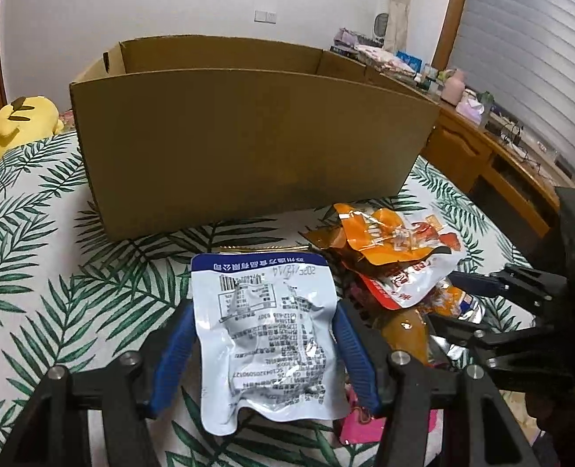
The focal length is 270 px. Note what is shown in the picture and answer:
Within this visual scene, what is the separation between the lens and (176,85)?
0.386 ft

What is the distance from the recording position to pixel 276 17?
152.3 cm

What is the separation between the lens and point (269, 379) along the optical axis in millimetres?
91

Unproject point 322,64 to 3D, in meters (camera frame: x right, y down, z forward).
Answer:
(0.059, -0.265, 0.364)

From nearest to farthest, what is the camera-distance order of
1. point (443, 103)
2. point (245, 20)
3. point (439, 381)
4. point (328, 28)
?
point (439, 381)
point (443, 103)
point (245, 20)
point (328, 28)

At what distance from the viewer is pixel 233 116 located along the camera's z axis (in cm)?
14.8

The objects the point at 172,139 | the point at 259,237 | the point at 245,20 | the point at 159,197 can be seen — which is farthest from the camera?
the point at 245,20

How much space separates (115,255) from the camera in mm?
169

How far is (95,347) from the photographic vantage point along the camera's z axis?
0.394 feet

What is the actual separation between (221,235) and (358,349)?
0.15m

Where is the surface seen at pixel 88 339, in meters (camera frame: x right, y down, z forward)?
(-0.119, 0.065, 0.121)

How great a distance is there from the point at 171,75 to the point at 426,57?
214.4 cm

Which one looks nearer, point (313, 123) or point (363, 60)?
point (313, 123)

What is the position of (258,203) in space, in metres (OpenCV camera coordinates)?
(-0.023, -0.024, 0.216)

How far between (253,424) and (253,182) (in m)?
0.16

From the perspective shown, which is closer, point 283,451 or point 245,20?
point 283,451

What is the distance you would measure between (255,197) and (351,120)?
96 millimetres

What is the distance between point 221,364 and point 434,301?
6.94 inches

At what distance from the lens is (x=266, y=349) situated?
0.323ft

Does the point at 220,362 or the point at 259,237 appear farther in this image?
the point at 259,237

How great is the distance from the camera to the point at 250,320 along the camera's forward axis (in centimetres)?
10.4

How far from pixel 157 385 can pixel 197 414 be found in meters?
0.07

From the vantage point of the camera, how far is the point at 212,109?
0.14 m
